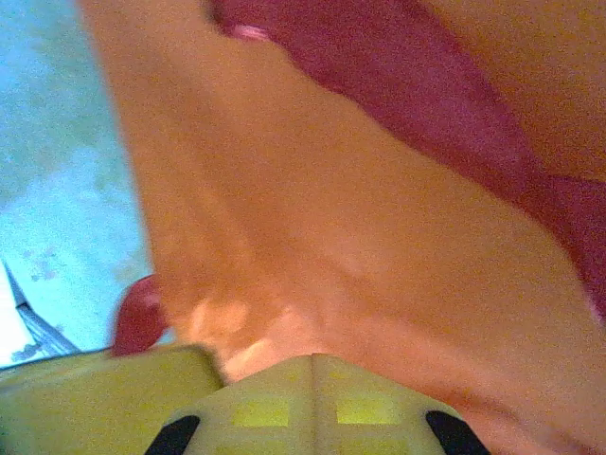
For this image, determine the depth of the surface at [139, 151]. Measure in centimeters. approx. 17.2 cm
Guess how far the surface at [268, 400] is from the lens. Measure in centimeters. approx. 7.1 cm
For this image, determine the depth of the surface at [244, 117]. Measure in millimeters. approx. 126 mm
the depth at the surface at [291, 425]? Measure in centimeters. approx. 6.1 cm
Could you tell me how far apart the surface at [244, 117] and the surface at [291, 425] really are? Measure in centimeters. approx. 9.8 cm
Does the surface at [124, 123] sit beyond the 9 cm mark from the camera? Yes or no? yes
